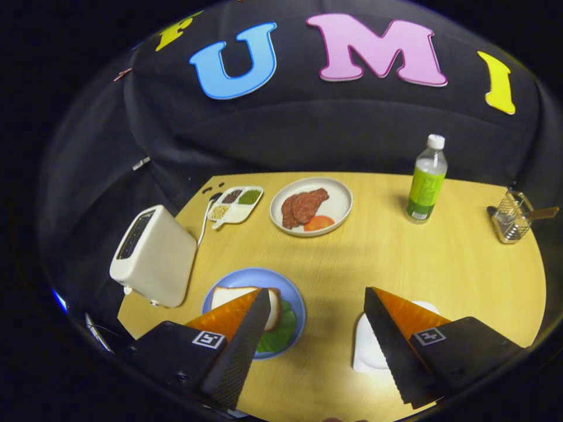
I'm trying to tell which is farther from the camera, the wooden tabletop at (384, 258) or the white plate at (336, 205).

That's the white plate.

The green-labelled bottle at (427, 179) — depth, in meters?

I'd estimate 0.267 meters.

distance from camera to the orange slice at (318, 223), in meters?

Close to 0.416 meters.

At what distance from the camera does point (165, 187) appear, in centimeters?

Maybe 92.8 centimeters.

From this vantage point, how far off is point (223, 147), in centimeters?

Looks like 70.8 centimeters.

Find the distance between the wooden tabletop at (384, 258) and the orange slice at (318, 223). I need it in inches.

They're about 6.6 inches apart.

